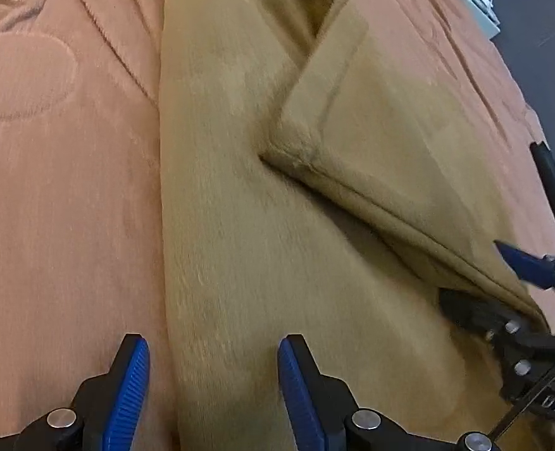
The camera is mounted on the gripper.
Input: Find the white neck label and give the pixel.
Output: I can't see the white neck label here.
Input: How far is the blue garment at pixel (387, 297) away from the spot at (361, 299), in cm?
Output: I don't see any blue garment in this image.
Input: Does this frame include the tan garment? Write 1 for yes and 0 for no.
Output: 1
